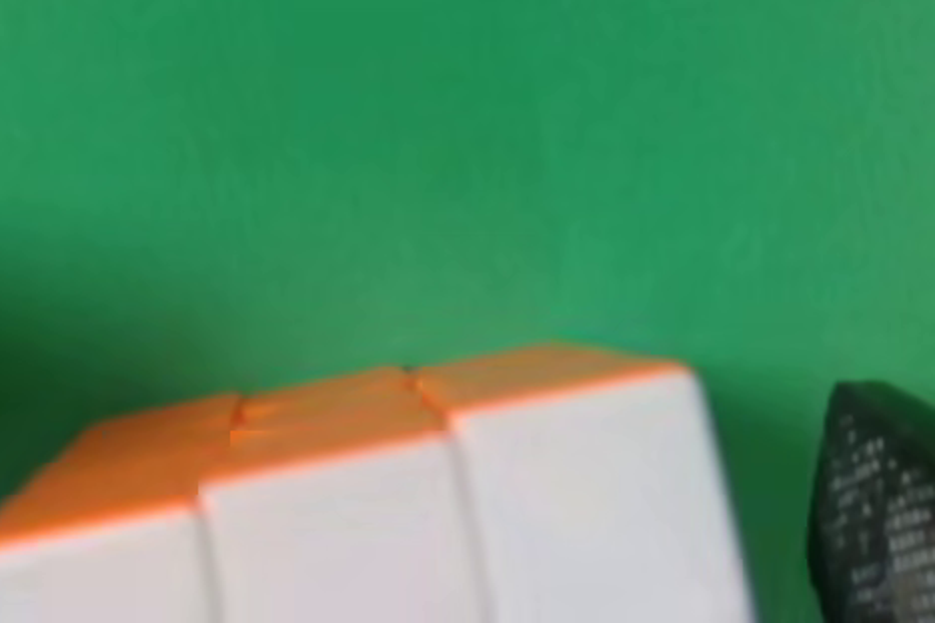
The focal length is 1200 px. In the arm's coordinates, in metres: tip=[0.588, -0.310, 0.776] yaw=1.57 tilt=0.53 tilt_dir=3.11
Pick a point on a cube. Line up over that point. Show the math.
Cube: pixel (395, 513)
Going straight down, the gripper lands at: (336, 459)
Gap right in the image ≈ 0.003 m
Gap up in the image ≈ -0.001 m
Image right, in the arm's axes = (cos(yaw), sin(yaw)) = (cos(1.57), sin(1.57)) = (0.001, 1.000)
Image up, in the arm's axes = (-sin(yaw), cos(yaw)) = (-1.000, 0.001)
Move = gap right × image right + gap up × image up = 0.003 × (0.001, 1.000) + (-0.001) × (-1.000, 0.001) = (0.001, 0.003) m
New position = tip + move = (0.588, -0.310) + (0.001, 0.003) = (0.589, -0.307) m
Distance to move = √(0.001² + 0.003²) = 0.003 m
Lined up to begin with (within 0.02 m)? 0.003 < 0.02, so yes
